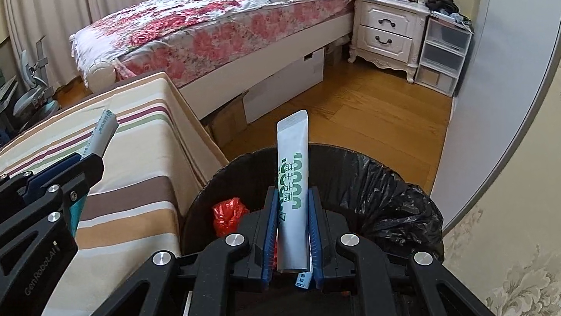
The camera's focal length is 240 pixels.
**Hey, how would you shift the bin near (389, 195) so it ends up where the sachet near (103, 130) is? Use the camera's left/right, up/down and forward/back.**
left: 24.3 centimeters / up: 7.6 centimeters / back: 14.5 centimeters

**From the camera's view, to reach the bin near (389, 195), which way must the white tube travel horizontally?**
right

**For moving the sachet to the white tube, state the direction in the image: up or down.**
down

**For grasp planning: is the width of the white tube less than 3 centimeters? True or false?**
true

